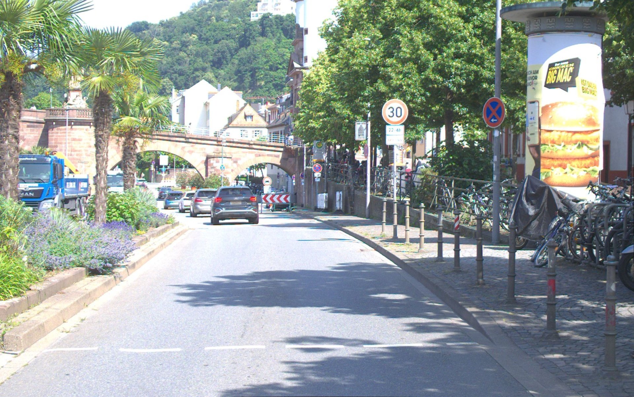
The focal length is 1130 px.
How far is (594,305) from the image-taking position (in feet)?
39.9

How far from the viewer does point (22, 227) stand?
1328cm

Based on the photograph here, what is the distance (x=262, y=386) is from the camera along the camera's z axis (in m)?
8.32

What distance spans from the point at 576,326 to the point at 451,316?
5.63 feet

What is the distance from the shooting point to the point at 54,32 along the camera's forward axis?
49.6ft

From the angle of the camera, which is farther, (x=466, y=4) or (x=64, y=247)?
(x=466, y=4)

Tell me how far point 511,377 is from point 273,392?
1843 millimetres

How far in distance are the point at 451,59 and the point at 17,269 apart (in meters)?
22.2

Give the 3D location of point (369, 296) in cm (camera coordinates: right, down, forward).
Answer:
(69, 128, 1434)

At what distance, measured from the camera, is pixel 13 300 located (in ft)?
37.0

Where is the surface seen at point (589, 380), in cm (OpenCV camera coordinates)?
(204, 137, 840)

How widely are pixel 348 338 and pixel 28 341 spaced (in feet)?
9.59

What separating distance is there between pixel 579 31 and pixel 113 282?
32.8 ft

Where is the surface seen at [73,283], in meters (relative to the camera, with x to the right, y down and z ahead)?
(-2.95, 1.07, 13.82)

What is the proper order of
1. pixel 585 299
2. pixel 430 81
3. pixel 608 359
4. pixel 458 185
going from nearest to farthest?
pixel 608 359
pixel 585 299
pixel 430 81
pixel 458 185

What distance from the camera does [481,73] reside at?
1280 inches

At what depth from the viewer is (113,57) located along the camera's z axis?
76.2 ft

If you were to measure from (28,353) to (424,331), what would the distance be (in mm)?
3760

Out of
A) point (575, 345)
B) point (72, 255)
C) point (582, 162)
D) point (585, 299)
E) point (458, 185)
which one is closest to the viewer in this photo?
point (575, 345)

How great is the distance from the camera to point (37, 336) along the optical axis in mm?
10215

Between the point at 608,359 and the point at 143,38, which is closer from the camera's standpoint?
the point at 608,359

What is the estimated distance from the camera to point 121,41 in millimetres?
22823

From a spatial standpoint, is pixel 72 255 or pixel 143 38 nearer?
pixel 72 255
